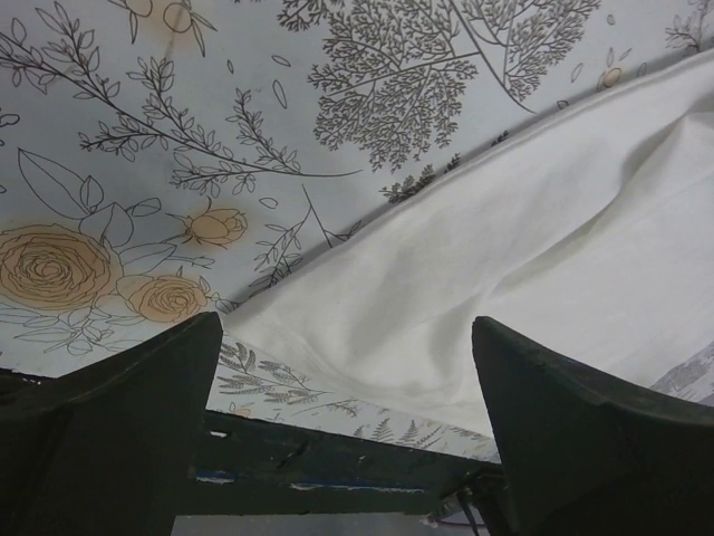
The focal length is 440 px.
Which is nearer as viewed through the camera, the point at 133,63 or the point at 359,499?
the point at 133,63

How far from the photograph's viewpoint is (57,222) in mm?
135

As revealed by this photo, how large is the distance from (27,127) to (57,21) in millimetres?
29

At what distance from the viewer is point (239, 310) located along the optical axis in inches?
7.31

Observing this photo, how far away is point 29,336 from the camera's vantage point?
0.162 m

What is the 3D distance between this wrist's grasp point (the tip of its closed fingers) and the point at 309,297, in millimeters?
37

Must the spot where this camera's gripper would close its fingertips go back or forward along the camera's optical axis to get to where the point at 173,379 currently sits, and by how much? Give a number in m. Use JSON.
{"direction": "back", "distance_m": 0.039}

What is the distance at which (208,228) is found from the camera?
155mm

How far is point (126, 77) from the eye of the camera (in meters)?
0.113

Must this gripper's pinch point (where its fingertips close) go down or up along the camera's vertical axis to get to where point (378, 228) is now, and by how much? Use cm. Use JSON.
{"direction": "up", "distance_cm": 3.5}

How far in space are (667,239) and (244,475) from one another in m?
0.322

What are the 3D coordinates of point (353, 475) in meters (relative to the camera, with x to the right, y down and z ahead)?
(0.004, 0.180, 0.386)

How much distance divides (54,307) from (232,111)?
9.8 centimetres

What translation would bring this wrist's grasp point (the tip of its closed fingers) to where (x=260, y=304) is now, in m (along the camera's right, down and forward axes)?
(-0.035, -0.005, 0.033)

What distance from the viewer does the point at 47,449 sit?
0.065m

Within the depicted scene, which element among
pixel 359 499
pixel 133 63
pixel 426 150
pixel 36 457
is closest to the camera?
pixel 36 457

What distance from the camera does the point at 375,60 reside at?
0.132 metres

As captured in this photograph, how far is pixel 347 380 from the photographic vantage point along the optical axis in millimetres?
224

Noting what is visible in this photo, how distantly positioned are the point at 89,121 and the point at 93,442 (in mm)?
86

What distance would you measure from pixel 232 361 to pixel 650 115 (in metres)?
0.218

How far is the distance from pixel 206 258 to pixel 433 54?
106mm

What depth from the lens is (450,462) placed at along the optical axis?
45.5cm

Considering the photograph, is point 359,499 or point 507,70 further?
point 359,499

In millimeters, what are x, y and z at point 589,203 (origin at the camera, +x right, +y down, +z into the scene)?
(116, -33, 208)

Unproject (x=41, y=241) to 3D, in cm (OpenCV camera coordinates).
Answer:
(-9.7, -1.0, 13.7)

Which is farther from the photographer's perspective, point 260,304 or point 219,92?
point 260,304

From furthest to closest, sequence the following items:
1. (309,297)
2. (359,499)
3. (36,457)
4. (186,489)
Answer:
1. (359,499)
2. (186,489)
3. (309,297)
4. (36,457)
